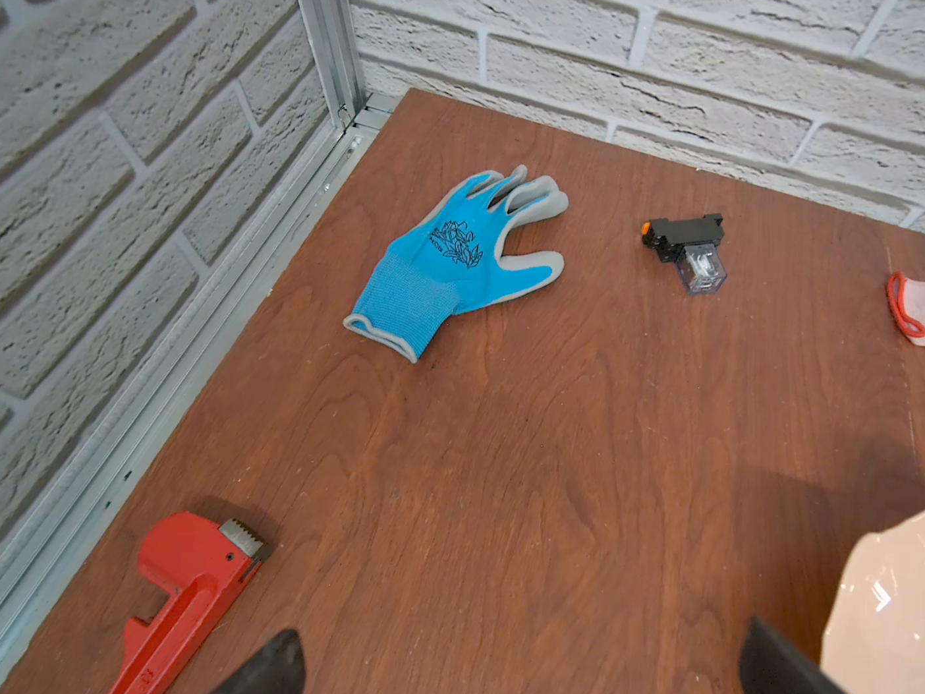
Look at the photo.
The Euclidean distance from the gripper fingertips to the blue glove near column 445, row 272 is 30.9 centimetres.
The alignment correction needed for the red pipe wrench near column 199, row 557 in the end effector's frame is 18.2 centimetres to the left and 10.3 centimetres down.
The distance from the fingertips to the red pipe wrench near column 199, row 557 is 24.0 centimetres.
